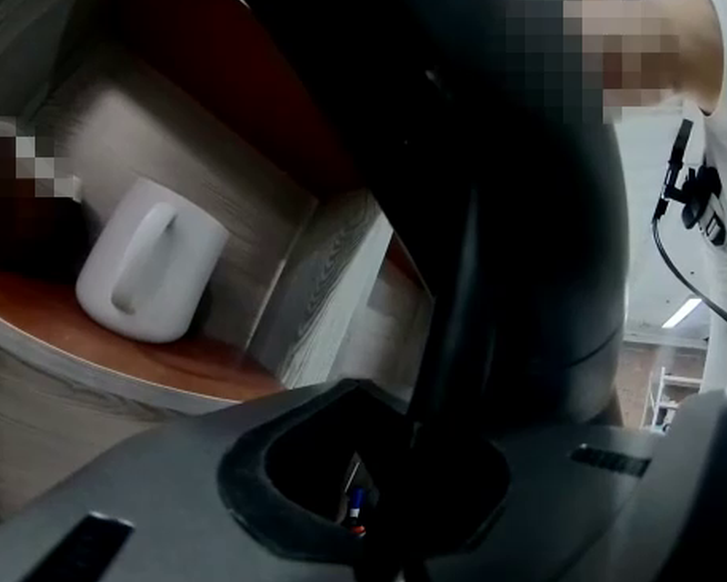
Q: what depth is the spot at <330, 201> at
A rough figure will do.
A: about 0.27 m
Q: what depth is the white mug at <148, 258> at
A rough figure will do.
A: about 0.11 m
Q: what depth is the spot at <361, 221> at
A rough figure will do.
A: about 0.21 m
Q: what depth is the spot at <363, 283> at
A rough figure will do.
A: about 0.19 m
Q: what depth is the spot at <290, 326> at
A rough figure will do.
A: about 0.22 m
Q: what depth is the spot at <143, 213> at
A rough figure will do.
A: about 0.10 m
